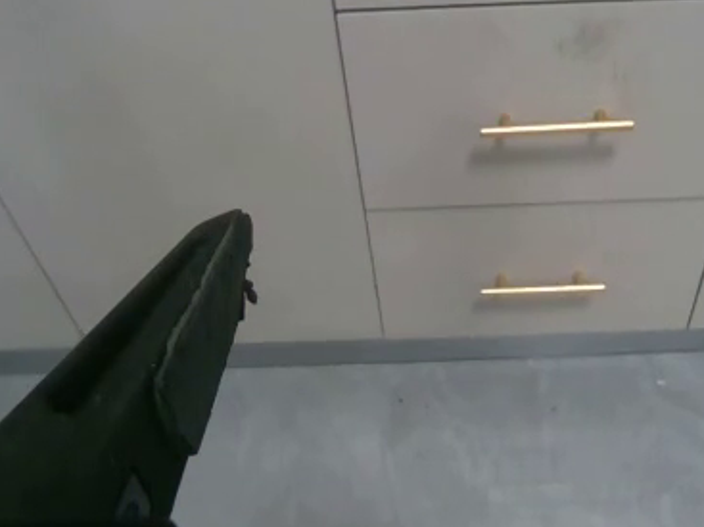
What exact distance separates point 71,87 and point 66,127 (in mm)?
56

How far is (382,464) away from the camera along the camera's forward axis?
2.652ft

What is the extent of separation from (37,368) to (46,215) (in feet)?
0.997

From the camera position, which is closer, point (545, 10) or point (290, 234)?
point (545, 10)

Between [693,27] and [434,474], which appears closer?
[693,27]

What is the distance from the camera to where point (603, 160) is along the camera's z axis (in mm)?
678

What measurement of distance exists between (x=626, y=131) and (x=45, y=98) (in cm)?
62.0

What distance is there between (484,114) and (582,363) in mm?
413

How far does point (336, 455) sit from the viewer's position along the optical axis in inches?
32.63

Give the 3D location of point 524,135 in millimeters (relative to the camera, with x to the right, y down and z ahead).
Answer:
(186, -139, 655)

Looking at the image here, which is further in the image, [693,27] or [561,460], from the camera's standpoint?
[561,460]

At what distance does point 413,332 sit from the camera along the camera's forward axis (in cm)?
93.7

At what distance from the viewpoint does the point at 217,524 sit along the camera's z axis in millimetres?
792

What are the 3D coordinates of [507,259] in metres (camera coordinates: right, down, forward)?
(0.205, -0.005, 0.809)

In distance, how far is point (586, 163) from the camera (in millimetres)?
686

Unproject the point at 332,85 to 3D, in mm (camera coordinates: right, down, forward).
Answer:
(-19, -185, 654)

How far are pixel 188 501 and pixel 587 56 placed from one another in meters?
0.705

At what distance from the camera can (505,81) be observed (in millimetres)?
625

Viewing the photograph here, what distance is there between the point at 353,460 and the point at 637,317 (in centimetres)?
45.2

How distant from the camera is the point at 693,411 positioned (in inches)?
30.98

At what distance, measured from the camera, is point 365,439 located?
836 mm
